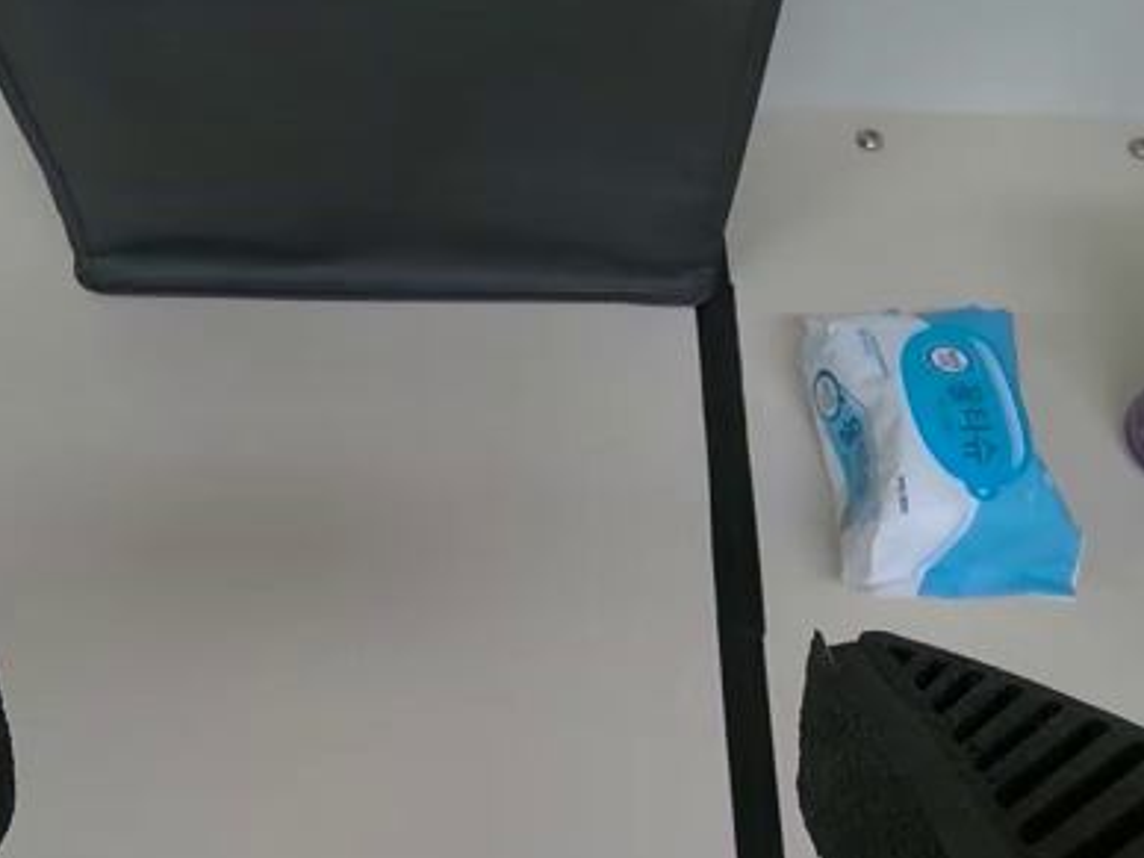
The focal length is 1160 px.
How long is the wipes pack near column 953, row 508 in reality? about 118 millimeters
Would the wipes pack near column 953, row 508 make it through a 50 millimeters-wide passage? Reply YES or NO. NO
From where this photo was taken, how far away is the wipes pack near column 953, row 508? about 437 millimeters
